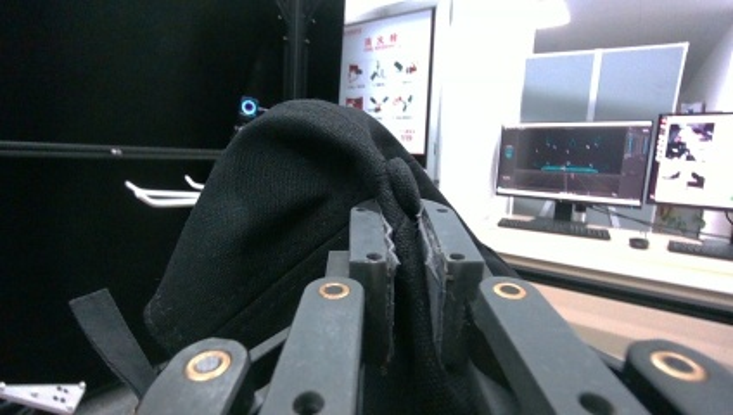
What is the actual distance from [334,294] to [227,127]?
1.571m

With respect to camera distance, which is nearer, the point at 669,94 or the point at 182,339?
the point at 182,339

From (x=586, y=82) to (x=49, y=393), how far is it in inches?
86.90

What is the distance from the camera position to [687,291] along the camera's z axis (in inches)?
39.22

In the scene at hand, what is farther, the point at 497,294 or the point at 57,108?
the point at 57,108

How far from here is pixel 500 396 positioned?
0.066m

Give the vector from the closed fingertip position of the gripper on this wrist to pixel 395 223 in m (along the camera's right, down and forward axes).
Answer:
(0.000, -0.001, 0.003)

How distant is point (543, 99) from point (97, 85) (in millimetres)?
1957

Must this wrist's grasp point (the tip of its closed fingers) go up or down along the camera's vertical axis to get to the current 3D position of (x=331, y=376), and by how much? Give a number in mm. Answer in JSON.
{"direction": "down", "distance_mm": 18}

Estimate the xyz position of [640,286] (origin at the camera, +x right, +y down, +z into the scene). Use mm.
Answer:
(772, 222, 1047)

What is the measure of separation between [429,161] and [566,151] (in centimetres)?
60.8

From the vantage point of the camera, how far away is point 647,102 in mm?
1749

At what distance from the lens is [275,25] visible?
1582 mm

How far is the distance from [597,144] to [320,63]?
1.237 m

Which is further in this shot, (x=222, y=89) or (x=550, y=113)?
(x=550, y=113)

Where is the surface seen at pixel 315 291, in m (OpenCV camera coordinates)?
(-0.010, 0.017, 0.074)

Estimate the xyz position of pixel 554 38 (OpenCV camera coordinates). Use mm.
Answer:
(1102, -985, 2186)

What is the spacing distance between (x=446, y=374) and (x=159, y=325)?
0.375ft

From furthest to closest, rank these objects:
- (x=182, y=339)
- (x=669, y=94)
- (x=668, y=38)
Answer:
(x=668, y=38) > (x=669, y=94) > (x=182, y=339)

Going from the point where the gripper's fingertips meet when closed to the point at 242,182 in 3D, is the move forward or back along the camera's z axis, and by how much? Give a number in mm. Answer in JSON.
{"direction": "forward", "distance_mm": 34}

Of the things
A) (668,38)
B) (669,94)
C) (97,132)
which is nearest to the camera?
(97,132)

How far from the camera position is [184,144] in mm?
1396

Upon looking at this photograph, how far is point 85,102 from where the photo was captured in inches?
45.56

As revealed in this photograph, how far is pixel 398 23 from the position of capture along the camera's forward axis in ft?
5.387

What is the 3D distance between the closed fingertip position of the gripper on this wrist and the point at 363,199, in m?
0.031

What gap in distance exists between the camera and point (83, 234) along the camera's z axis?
1.207 m

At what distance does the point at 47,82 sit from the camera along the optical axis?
1.084 m
